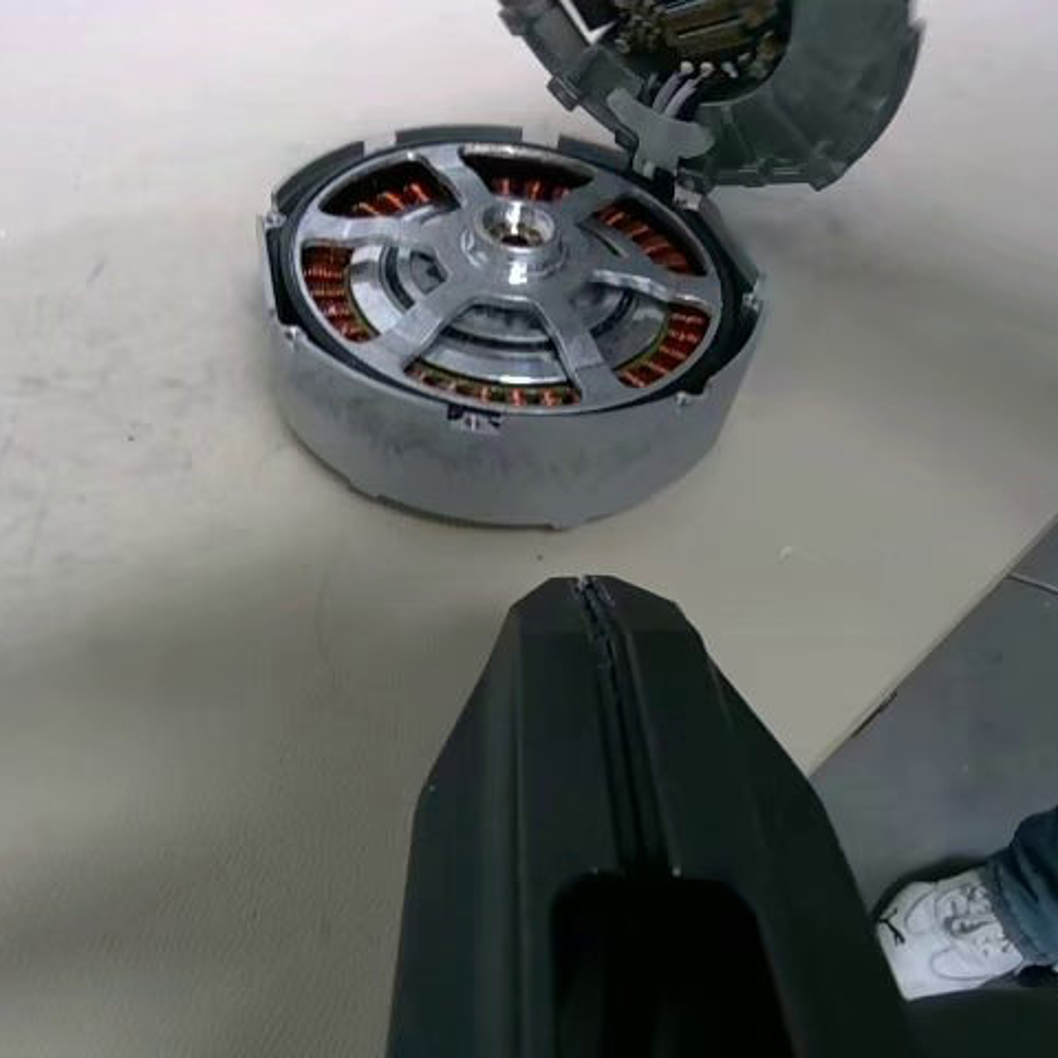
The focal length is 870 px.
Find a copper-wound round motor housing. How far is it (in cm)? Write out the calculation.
Position in the image: (516, 347)
Opposite edges: (278, 326), (761, 326)
Size in the image = 761 - 278 = 483 px
Actual size ≈ 9.0 cm
Distance = focal length × actual size / size in the image = 870 × 9.0 / 483 = 16.2 cm
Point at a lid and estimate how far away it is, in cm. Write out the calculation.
Position in the image: (757, 93)
Opposite edges: (556, 95), (902, 95)
Size in the image = 902 - 556 = 346 px
Actual size ≈ 6.8 cm
Distance = focal length × actual size / size in the image = 870 × 6.8 / 346 = 17.1 cm
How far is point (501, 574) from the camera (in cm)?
15.2
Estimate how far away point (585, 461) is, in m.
0.147
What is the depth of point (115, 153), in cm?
22.2
